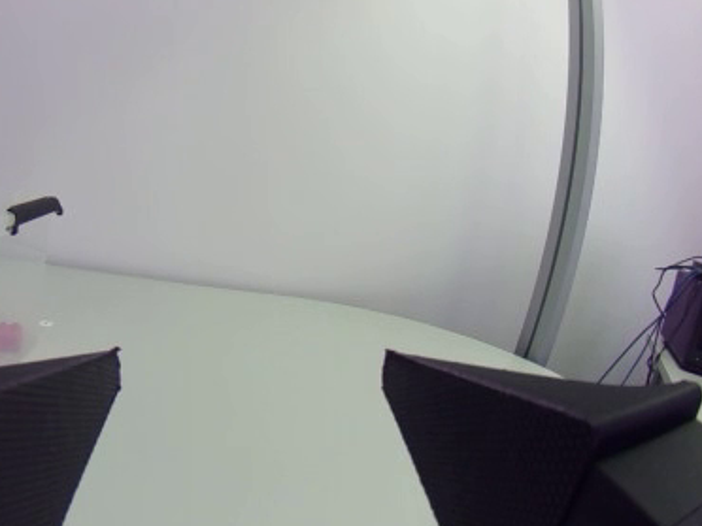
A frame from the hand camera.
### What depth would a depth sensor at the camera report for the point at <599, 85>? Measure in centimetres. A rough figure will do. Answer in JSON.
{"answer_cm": 60}

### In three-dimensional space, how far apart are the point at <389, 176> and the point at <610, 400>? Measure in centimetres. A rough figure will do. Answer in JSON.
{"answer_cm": 78}

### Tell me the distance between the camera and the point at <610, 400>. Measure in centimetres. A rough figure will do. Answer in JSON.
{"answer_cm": 5}

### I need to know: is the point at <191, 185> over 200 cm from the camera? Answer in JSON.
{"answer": false}

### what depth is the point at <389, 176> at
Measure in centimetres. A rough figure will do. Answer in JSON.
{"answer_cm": 81}

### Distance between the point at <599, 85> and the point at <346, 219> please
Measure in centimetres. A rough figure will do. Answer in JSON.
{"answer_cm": 53}

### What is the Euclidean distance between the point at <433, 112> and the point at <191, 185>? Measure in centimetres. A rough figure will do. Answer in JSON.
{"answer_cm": 48}

